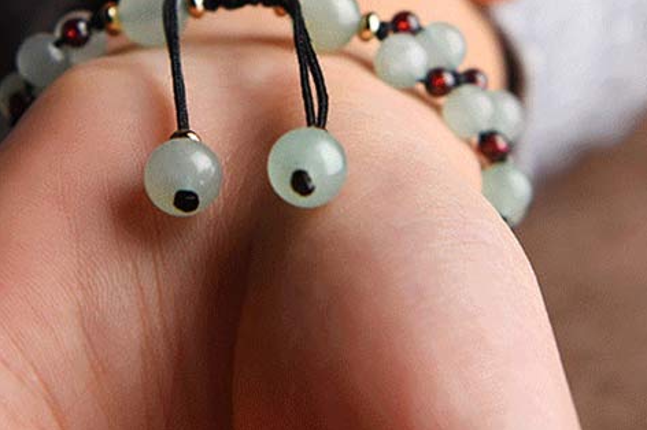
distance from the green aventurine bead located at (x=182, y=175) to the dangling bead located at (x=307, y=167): 13 millimetres
